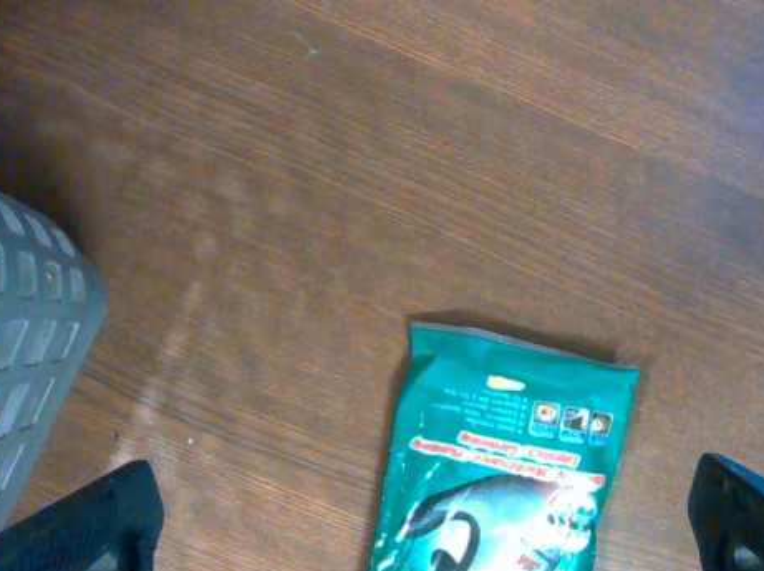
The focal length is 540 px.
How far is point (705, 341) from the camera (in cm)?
34.7
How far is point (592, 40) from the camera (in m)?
0.361
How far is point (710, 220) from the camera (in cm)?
35.4
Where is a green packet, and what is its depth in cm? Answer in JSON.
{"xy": [514, 407], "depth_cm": 31.3}
